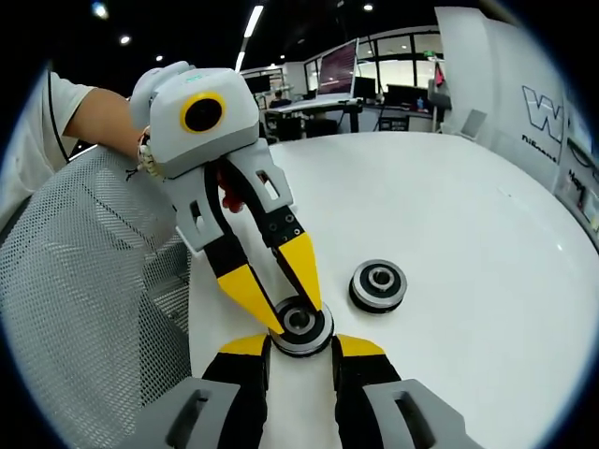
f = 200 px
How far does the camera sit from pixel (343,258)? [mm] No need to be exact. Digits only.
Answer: 180
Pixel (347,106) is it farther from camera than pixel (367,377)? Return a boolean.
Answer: True
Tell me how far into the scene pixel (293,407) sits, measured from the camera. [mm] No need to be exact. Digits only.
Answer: 89
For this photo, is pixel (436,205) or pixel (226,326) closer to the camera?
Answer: pixel (226,326)
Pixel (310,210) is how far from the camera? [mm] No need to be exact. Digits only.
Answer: 246
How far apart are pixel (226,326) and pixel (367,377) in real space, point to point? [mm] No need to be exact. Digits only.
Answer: 115
